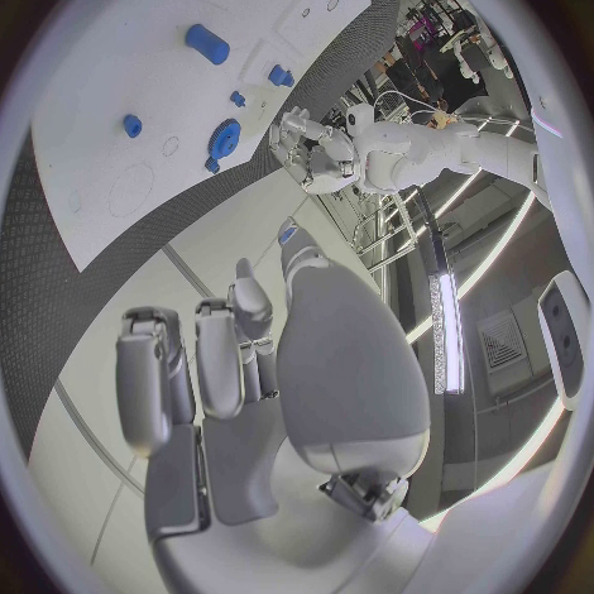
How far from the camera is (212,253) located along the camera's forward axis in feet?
2.896

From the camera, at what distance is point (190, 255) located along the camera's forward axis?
2.596ft

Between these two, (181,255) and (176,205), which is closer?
(176,205)

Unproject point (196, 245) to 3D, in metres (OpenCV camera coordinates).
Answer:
(-0.551, -0.225, 0.818)

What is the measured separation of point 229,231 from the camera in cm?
94.8

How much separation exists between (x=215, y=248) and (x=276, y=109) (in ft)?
2.525

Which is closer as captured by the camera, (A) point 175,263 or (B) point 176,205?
(B) point 176,205

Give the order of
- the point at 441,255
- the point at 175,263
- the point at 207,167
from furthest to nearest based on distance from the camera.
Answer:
the point at 175,263
the point at 441,255
the point at 207,167

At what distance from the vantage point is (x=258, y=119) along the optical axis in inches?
9.77

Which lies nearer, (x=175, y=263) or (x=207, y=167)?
(x=207, y=167)

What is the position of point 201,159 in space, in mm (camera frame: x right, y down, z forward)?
(-152, -177, 212)

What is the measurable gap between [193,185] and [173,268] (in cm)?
64.8

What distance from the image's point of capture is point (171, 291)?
709 millimetres

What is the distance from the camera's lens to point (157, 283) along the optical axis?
2.173ft

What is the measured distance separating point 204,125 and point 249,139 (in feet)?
0.495

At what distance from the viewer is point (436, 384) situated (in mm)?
461

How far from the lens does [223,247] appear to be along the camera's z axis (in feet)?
3.028

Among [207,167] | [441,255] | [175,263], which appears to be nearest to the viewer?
[207,167]

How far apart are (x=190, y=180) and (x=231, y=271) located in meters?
0.758

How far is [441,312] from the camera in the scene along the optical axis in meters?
0.495

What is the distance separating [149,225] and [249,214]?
0.898 metres

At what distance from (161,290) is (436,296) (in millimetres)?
1216

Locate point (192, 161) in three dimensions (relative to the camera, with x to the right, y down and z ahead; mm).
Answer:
(-156, -165, 195)
